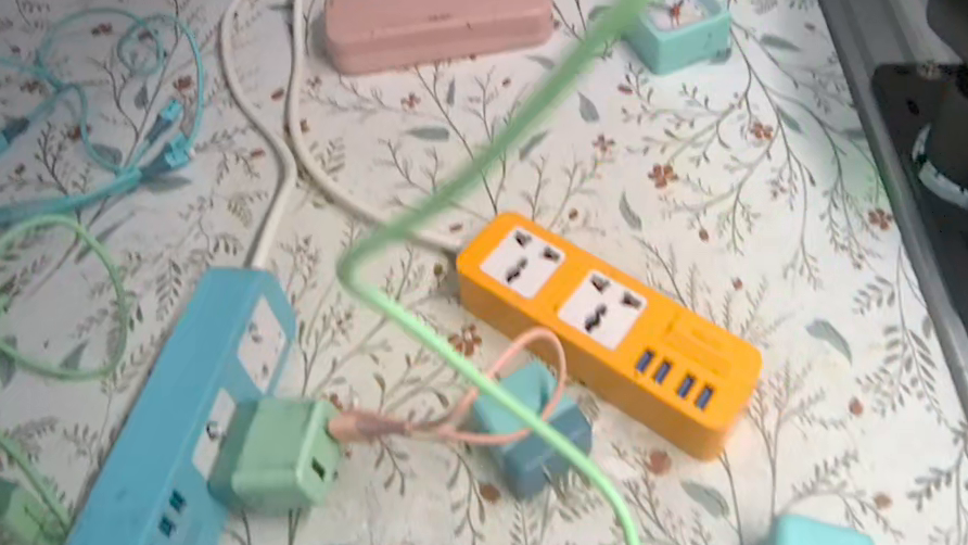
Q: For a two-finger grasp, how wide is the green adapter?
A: roughly 51 mm
